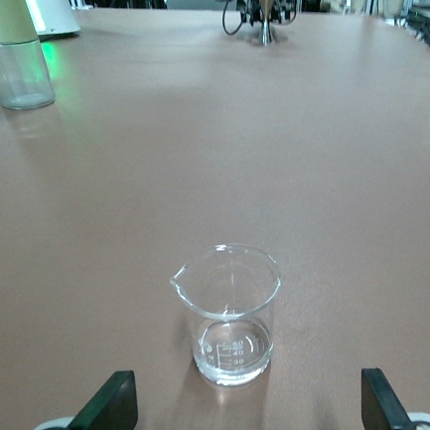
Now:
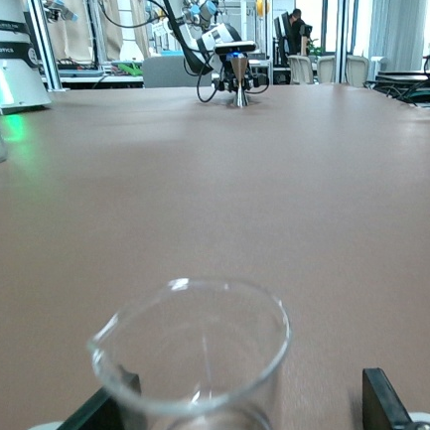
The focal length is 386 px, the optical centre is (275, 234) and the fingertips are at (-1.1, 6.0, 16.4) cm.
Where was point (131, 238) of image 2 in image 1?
[169, 191]
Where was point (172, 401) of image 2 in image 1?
[212, 312]
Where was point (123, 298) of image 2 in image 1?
[168, 242]
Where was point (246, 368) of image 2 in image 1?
[255, 297]
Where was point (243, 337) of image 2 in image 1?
[254, 277]
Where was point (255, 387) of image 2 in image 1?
[260, 309]
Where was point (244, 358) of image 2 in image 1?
[254, 290]
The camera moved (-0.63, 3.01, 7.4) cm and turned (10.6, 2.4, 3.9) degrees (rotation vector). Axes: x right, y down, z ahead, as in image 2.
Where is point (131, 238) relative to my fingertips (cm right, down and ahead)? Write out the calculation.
In image 1: (169, 191)
Lens distortion: small
Without the rotation = (169, 191) rotated by (-10.6, -2.4, -3.9) degrees = (151, 270)
Shift in y = 270 - 238 = 32 px
Pixels from centre = 270 - 234 = 36 px
Depth = (focal length · move down - pixels from centre · move ahead) / shift = (386 · 3.01 - 36 · 7.4) / 32 = (1161.86 - 266.4) / 32 = 895.46 / 32 = 28.0 cm
Right of the camera = (x - centre x) · depth / focal length = (131 - 275) · 28.0 / 386 = -10.4 cm
Down from the camera = (y - centre y) · depth / focal length = (238 - 234) · 28.0 / 386 = 0.3 cm
Offset = (right, down, depth) - fingertips = (-10.4, 0.3, 28.0) - (-1.1, 6.0, 16.4) = (-9.3, -5.7, 11.6) cm
If I closed now, would that point be between the fingertips? no
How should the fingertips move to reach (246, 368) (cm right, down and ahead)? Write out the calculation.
In image 1: (255, 297)
Lens distortion: small
Without the rotation = (255, 297) rotated by (-10.6, -2.4, -3.9) degrees = (244, 376)
Shift in y = 376 - 368 = 8 px, too small to triangulate
Depth by eye ≈ 16.7 cm
Right of the camera = (x - centre x) · depth / focal length = (246 - 275) · 16.7 / 386 = -1.3 cm
Down from the camera = (y - centre y) · depth / focal length = (368 - 234) · 16.7 / 386 = 5.8 cm
Offset = (right, down, depth) - fingertips = (-1.3, 5.8, 16.7) - (-1.1, 6.0, 16.4) = (-0.2, -0.2, 0.3) cm
If I closed now, would that point be between the fingertips? yes
